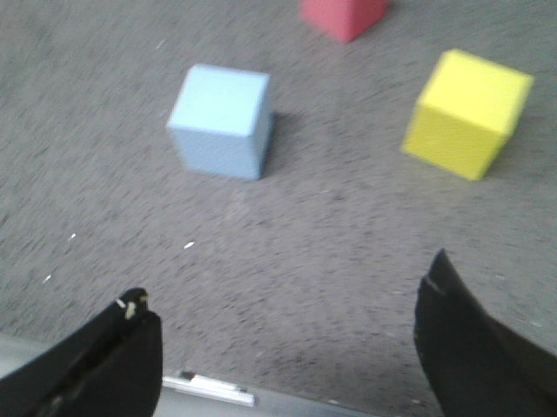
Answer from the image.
- How far past the fingertips, in the pointing direction, is the yellow cube in centimeters?
= 20.6
- In the image from the wrist camera, what shift lines the gripper up on the yellow cube in centimeters?
= right by 13.0, up by 2.9
